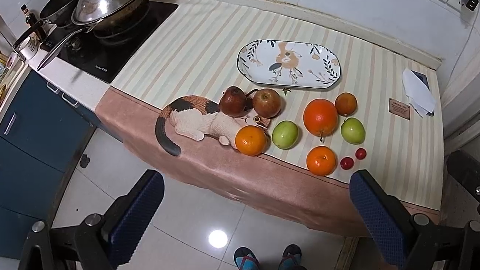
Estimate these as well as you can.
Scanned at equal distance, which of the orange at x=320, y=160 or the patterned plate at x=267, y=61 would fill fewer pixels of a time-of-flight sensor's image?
The orange.
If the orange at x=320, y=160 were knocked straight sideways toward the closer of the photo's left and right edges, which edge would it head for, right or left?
Right.
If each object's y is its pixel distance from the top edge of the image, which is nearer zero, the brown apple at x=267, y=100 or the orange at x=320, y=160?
The brown apple.
